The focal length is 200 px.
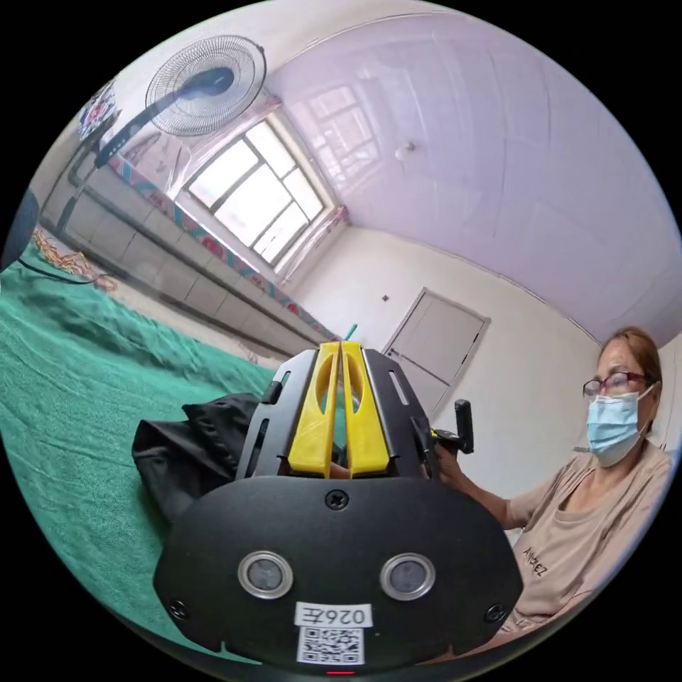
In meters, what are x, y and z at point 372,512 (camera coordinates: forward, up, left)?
(0.043, -0.044, -0.008)

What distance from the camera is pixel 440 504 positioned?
0.043 metres

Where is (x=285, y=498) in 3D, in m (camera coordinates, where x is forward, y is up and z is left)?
(0.045, -0.042, 0.017)

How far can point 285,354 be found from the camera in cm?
215.3

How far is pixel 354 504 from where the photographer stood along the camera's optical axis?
0.147 feet

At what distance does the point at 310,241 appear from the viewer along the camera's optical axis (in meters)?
4.049

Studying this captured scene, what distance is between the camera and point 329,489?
0.160 feet

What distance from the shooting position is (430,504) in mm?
43

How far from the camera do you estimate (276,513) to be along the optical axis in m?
0.041

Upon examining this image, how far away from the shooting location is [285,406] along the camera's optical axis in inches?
3.18

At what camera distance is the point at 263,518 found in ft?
0.131

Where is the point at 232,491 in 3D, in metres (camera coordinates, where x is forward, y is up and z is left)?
(0.045, -0.043, 0.033)

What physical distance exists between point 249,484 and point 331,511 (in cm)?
2.5
